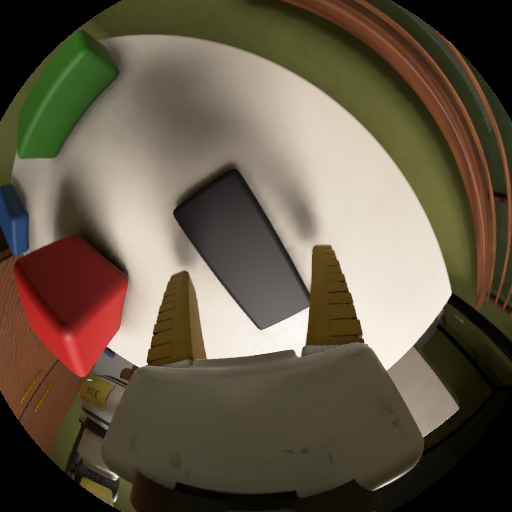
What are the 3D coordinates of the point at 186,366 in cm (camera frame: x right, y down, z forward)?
(-2.7, 4.3, 5.4)

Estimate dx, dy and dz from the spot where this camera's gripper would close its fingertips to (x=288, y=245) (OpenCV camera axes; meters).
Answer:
(0.040, -0.026, 0.019)

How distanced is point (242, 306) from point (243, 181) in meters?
0.134

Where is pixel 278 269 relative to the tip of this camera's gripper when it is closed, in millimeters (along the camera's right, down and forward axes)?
(28, -1, 11)

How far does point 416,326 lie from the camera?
0.267m

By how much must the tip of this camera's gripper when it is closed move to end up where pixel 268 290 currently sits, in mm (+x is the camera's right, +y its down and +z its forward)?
(18, 23, 20)

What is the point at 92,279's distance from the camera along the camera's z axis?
0.440ft

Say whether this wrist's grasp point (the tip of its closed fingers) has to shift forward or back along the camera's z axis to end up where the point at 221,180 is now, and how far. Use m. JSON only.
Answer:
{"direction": "back", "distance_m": 0.020}

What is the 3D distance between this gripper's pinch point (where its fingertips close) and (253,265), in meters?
0.010

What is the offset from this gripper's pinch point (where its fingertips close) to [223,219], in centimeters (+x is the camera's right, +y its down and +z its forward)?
(-2.6, -4.9, -0.8)

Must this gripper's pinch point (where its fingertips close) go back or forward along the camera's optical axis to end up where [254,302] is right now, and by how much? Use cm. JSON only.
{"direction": "forward", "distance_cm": 2.4}

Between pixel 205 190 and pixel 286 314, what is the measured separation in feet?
0.538

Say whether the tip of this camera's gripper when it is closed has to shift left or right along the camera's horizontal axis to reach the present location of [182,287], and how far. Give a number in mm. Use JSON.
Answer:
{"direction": "left", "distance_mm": 54}

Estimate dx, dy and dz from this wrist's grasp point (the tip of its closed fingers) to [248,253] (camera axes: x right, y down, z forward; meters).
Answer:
(-0.003, -0.017, 0.004)

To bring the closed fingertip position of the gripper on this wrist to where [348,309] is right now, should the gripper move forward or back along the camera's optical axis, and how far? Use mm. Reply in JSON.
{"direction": "back", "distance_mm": 98}

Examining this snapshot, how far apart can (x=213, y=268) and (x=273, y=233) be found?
71mm

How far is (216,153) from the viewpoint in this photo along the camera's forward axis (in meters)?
0.151

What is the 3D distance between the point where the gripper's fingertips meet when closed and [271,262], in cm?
2.3

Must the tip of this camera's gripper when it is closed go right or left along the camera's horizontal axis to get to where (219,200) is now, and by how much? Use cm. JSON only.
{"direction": "left", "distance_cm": 2.9}

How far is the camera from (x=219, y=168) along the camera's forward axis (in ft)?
0.512
